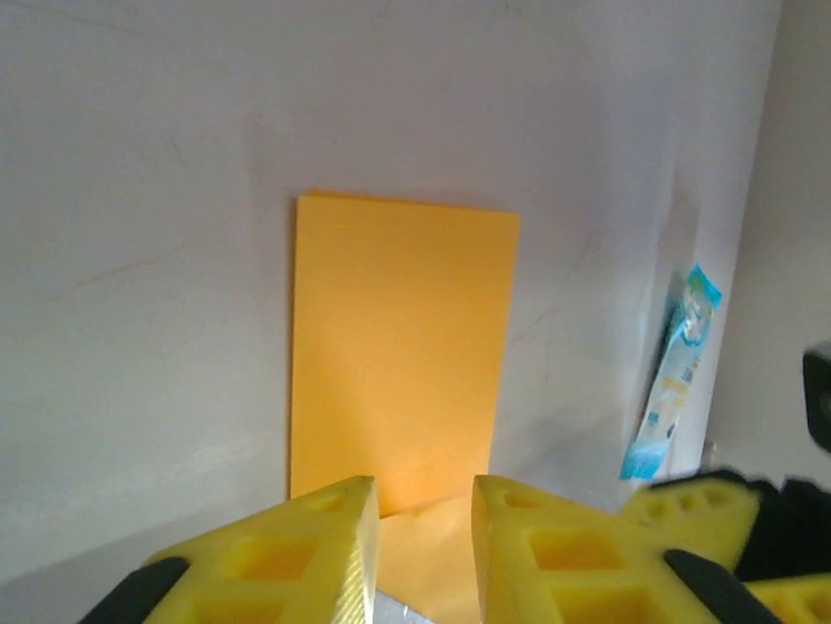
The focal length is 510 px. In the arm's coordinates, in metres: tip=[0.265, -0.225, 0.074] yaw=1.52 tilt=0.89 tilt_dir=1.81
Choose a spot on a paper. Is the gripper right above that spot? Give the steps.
Paper: pixel (397, 337)
Going straight down, the gripper lands at: (250, 417)
Error right in the image ≈ 0.055 m
Error up in the image ≈ 0.010 m
Image right, in the arm's axes = (cos(yaw), sin(yaw)) = (cos(1.52), sin(1.52)) = (0.051, 0.999)
Image up, in the arm's axes = (-sin(yaw), cos(yaw)) = (-0.999, 0.051)
Move = error right × image right + error up × image up = 0.055 × (0.051, 0.999) + 0.010 × (-0.999, 0.051) = (-0.007, 0.055) m
New position = tip + move = (0.265, -0.225) + (-0.007, 0.055) = (0.258, -0.170) m
Length of the move = √((-0.007)² + 0.055²) = 0.055 m
Lined up (within 0.02 m)? 0.055 ≥ 0.02, so no
